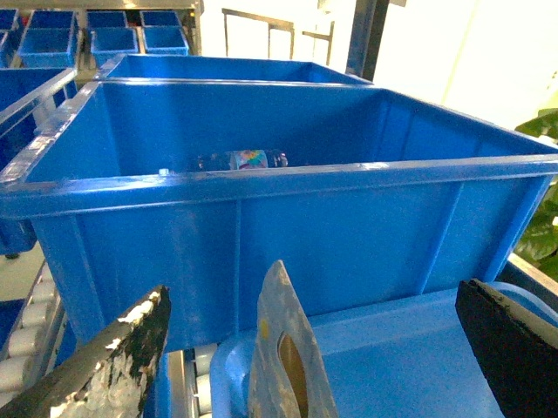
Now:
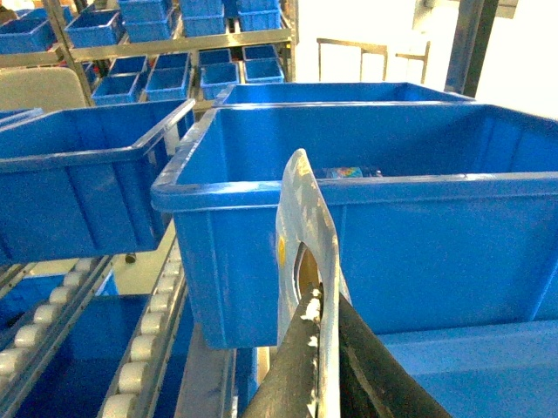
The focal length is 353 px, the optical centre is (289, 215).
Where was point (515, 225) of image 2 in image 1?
[407, 211]
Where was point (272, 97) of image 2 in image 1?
[169, 71]
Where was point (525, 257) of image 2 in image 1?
[416, 240]
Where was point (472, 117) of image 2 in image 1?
[370, 100]
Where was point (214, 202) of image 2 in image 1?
[79, 202]
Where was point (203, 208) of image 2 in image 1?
[65, 211]
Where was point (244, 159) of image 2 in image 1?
[137, 141]
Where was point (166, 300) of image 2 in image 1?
[44, 310]
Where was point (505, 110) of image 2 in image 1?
[399, 94]
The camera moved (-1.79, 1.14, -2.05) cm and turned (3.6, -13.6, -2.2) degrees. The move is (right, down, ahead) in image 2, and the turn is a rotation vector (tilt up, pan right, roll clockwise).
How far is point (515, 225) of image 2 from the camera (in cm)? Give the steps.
In image 1: (407, 211)
Lens distortion: small
With the camera's turn undone = (407, 211) rotated by (-3.6, 13.6, 2.2) degrees = (510, 241)
Disparity in y = 241 - 225 = 16 px
Pixels from centre = 241 - 215 = 26 px
Depth = (focal length * move down - pixels from centre * move ahead) / disparity = (353 * 1.14 - 26 * (-2.05)) / 16 = (402.42 - (-53.3)) / 16 = 455.72 / 16 = 28.5 cm
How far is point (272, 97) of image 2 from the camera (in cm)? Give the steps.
In image 1: (169, 71)
Lens distortion: small
With the camera's turn undone = (169, 71) rotated by (-3.6, 13.6, 2.2) degrees = (263, 100)
Disparity in x = 263 - 272 = -9 px, too small to triangulate
Estimated depth: about 87.0 cm
